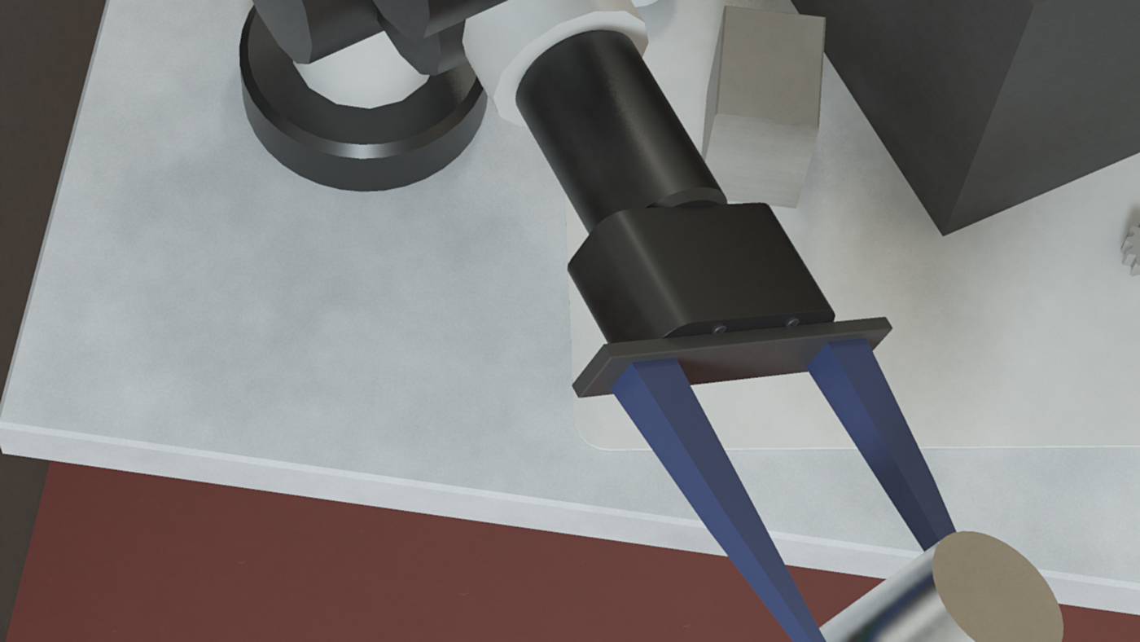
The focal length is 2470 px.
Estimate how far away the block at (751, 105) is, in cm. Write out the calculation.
Physical size ≈ 4.9 cm
Edges: (706, 100), (819, 113)
Size in the image = sqrt((819 - 706)^2 + (113 - 100)^2) = 114 px
Depth = focal length * physical size / size in the image = 2470 * 4.9 / 114 = 106.2 cm
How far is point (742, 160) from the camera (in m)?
1.025
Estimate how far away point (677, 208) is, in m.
0.840
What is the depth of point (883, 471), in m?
0.835
